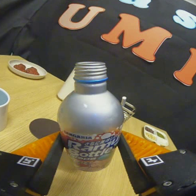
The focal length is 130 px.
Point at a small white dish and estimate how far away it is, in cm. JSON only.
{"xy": [27, 69], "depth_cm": 54.3}
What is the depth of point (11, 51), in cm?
72.8
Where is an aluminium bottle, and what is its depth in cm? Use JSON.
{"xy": [90, 117], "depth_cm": 10.0}
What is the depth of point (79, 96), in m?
0.11
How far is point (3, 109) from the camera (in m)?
0.18
